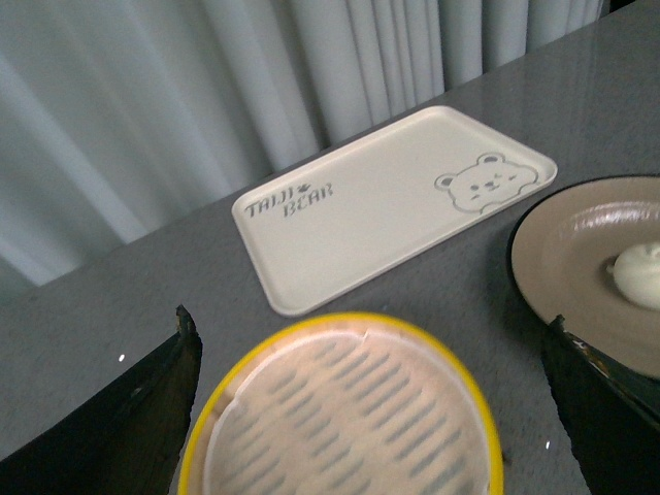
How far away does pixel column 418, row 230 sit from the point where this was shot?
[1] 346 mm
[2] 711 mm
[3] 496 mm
3
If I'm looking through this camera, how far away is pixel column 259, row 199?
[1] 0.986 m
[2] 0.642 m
2
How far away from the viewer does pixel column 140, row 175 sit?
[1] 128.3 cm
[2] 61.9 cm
2
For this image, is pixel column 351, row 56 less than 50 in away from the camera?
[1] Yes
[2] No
1
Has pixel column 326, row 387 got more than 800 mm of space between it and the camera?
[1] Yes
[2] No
2
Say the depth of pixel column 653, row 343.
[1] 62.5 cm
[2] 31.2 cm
2
